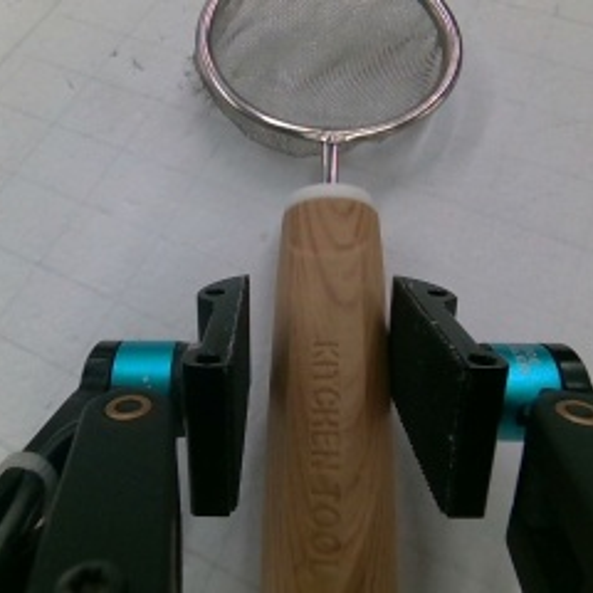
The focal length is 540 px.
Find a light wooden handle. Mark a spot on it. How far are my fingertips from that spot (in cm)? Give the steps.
Where the fingertips would meet: at (315, 332), depth ≈ 11.4 cm
Light wooden handle: at (329, 529), depth ≈ 7.7 cm
Forward = object depth − fingertip depth = 7.7 − 11.4 = -3.7 cm
Right of the fingertips ≈ -0.1 cm
Down from the fingertips ≈ 2.6 cm
Total distance = √(forward² + right² + down²) = √((-3.7)² + (-0.1)² + 2.6²) = 4.5 cm
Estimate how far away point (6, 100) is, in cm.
16.1
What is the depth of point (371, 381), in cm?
8.6
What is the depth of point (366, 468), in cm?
8.1
